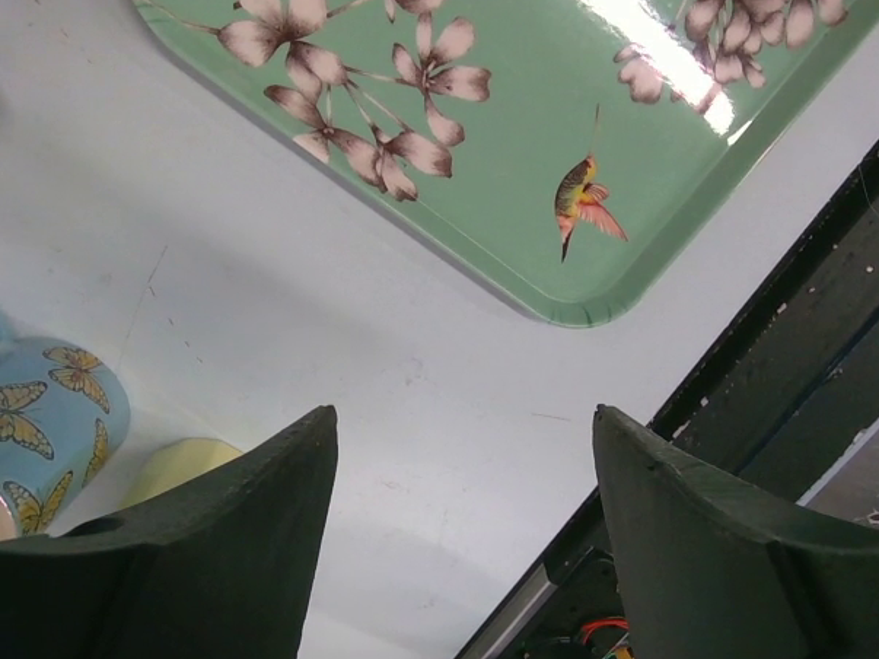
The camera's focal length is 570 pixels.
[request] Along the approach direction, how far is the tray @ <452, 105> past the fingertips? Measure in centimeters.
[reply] 20.2 cm
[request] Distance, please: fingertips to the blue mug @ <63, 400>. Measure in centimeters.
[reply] 24.7 cm
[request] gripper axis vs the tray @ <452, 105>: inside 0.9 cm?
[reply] no
